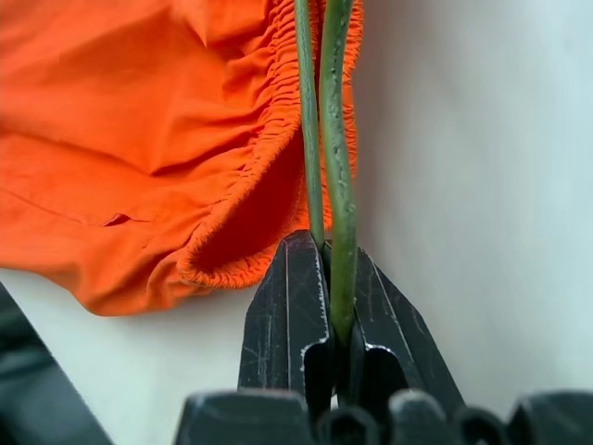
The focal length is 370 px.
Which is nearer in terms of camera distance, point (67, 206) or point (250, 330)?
point (250, 330)

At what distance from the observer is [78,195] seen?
0.19 m

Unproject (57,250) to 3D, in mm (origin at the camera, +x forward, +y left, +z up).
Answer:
(176, 115, -14)

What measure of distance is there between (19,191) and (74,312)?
75mm

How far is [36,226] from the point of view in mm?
193

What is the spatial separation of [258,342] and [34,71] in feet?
0.74

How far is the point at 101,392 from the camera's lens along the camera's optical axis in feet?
0.58

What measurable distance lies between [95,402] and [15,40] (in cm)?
20.7

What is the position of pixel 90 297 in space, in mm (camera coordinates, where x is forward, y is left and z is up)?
(167, 94, -35)

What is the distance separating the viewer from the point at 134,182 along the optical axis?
0.606ft

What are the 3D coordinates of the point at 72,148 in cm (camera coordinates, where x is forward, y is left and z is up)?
(19.9, 12.2, 4.0)

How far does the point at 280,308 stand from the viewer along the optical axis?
65 mm

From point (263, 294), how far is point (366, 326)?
19 mm

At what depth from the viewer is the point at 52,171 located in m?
0.20

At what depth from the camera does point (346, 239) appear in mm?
66

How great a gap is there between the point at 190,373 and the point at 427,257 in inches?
4.83

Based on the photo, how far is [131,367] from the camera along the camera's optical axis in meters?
0.18

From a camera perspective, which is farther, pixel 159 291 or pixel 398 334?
pixel 159 291

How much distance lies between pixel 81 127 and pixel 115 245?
0.07 m

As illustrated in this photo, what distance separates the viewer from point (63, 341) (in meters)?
0.19

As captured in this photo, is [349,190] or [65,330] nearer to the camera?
[349,190]
